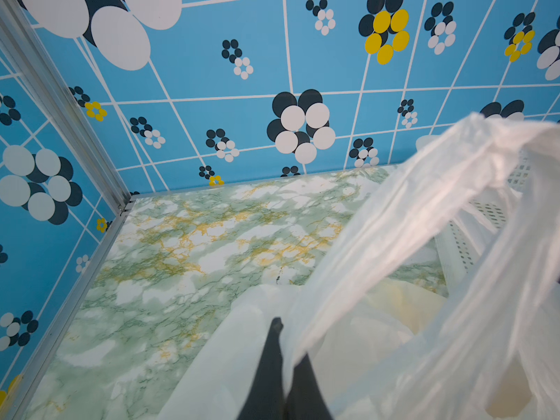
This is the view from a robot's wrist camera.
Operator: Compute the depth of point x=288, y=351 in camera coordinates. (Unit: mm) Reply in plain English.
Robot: Looking through the camera, point x=288, y=351 is about 77 mm away.
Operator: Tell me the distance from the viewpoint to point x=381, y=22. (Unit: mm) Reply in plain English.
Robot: Point x=381, y=22 sits 420 mm from the camera.
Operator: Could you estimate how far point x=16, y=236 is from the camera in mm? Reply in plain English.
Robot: Point x=16, y=236 sits 374 mm from the camera.
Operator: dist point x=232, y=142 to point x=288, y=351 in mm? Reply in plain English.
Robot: A straight line from point x=232, y=142 to point x=288, y=351 would be 515 mm long.
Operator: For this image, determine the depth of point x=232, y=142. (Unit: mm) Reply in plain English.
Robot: The scene depth at point x=232, y=142 is 542 mm.
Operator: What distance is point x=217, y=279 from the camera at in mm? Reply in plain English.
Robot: The depth of point x=217, y=279 is 398 mm.
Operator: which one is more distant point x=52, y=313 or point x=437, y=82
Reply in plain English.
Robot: Between point x=437, y=82 and point x=52, y=313, the one that lies farther from the camera is point x=437, y=82.
